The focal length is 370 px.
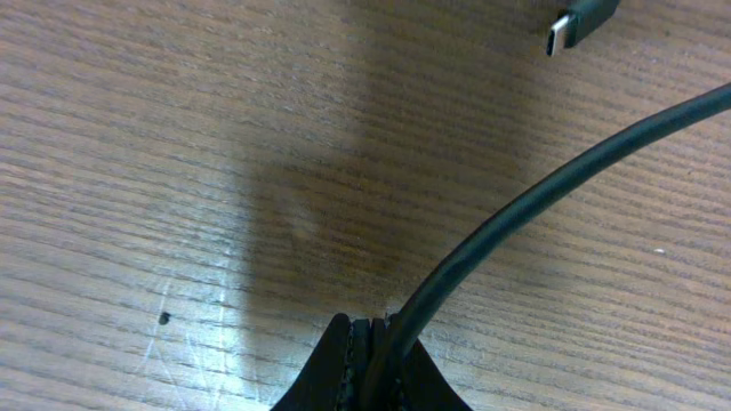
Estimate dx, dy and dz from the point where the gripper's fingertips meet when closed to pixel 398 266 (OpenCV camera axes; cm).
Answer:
(1.0, -1.6, 1.5)

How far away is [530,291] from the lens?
0.114 metres

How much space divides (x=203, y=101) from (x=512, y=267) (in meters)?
0.102

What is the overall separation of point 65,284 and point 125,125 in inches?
1.95

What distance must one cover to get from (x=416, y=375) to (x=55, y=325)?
0.357 feet

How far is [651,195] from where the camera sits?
0.370 ft

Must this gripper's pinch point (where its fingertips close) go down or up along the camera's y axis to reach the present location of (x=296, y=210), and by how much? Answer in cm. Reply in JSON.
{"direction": "up", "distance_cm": 3.2}

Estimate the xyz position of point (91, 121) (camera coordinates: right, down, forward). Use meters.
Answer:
(-0.077, -0.023, 0.102)

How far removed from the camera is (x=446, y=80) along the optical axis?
106 millimetres

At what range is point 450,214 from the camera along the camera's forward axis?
0.360ft

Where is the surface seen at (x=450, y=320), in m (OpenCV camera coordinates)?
(0.025, 0.035, 0.113)

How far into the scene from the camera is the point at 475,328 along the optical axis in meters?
0.114

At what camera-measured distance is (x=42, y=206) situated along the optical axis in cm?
10.3

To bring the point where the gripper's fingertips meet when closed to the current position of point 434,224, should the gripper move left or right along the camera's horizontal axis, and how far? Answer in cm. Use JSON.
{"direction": "right", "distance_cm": 2.0}

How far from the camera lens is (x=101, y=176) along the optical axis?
0.339 feet

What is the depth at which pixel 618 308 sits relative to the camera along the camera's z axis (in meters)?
0.116

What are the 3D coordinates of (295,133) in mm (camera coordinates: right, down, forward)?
(-21, -21, 105)

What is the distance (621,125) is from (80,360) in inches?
6.90

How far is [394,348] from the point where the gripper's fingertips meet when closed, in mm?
24

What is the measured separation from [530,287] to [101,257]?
0.417 ft

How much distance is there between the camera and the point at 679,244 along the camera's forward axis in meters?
0.115

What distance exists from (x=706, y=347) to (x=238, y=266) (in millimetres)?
150
